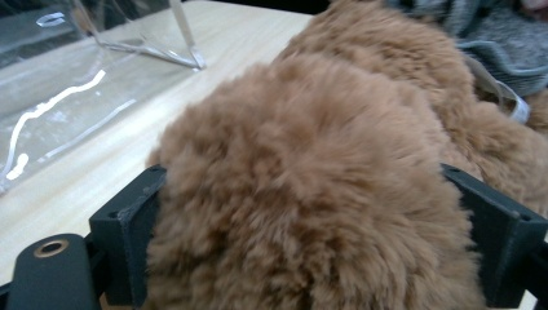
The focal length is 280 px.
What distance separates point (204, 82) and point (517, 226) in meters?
0.323

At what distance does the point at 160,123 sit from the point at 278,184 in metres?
0.241

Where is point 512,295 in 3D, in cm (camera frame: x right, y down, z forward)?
(5.5, 3.2, 6.4)

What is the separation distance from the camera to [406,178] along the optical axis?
0.071 m

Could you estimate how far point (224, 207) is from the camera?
68mm

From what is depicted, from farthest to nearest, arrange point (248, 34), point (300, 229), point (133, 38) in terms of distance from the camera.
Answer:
point (248, 34)
point (133, 38)
point (300, 229)

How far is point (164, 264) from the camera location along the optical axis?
70 mm

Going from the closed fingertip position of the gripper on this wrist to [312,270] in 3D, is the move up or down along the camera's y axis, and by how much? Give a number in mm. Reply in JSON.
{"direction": "down", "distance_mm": 18}

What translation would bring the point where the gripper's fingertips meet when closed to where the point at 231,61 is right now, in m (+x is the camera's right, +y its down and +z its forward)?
(-0.066, -0.133, 0.260)

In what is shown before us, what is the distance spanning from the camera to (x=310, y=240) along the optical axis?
6.2 centimetres

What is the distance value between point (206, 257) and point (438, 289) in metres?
0.053

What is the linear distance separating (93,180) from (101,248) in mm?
193

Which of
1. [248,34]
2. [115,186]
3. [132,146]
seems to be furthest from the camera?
[248,34]

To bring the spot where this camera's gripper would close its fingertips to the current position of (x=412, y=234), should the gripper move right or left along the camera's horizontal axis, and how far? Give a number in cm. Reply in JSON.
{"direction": "right", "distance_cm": 2.3}

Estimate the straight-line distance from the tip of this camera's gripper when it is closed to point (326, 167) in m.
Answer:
0.045

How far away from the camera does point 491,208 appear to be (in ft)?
0.218

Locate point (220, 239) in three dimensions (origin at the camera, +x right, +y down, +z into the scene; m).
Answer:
(-0.013, 0.020, 0.067)

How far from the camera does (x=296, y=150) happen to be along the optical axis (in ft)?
0.234

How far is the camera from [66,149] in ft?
0.826

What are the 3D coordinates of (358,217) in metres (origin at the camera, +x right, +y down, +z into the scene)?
(0.019, 0.014, 0.064)

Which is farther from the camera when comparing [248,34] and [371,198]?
[248,34]

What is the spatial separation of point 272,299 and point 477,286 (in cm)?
4.9

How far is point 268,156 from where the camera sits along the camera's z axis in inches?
2.80

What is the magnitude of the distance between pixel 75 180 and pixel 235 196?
21.7cm

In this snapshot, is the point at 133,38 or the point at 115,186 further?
the point at 133,38

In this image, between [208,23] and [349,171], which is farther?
[208,23]

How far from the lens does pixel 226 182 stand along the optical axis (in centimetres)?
7.1
